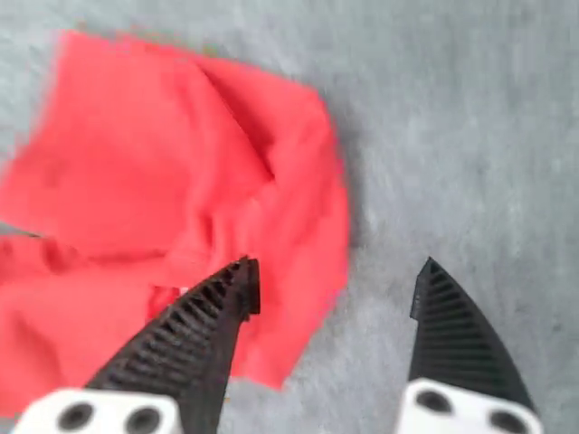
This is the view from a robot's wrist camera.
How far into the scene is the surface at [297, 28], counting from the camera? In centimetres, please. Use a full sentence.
In camera coordinates, the surface at [297, 28] has a depth of 18.8 centimetres.

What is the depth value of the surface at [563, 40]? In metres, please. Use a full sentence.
The range from the camera to the surface at [563, 40] is 0.181 metres.

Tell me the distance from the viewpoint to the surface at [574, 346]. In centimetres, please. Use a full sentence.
The estimated depth of the surface at [574, 346] from the camera is 22.0 centimetres.

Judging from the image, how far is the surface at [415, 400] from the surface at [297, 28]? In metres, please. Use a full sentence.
The actual distance between the surface at [415, 400] and the surface at [297, 28] is close to 0.164 metres.

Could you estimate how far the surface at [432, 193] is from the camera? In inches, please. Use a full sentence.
The surface at [432, 193] has a depth from the camera of 8.1 inches.

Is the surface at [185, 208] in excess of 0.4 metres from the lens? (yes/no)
No.

